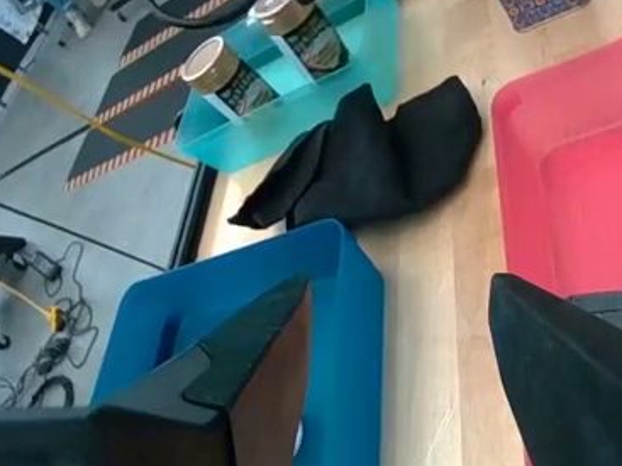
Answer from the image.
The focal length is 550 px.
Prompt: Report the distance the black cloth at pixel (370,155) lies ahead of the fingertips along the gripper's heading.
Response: Still 325 mm.

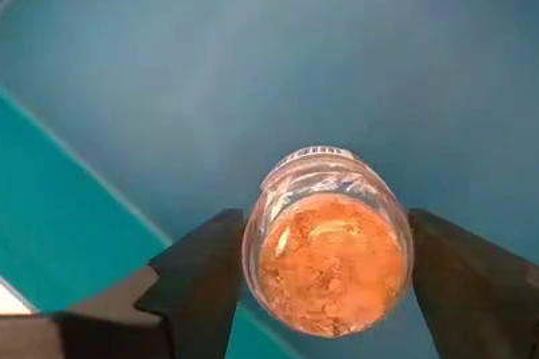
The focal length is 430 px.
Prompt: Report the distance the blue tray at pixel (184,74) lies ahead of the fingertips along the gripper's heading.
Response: Still 70 mm.

